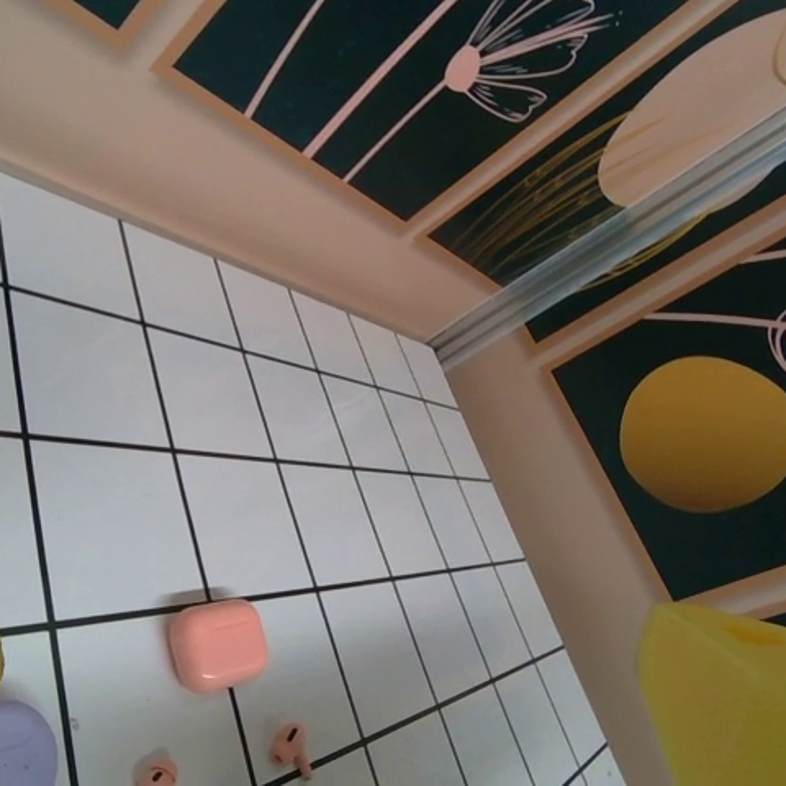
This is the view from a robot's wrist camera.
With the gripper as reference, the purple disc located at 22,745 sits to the left.
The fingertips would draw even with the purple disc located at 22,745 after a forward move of 9.4 cm.
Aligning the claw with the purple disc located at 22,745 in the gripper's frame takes 11.4 cm left and 16.0 cm down.
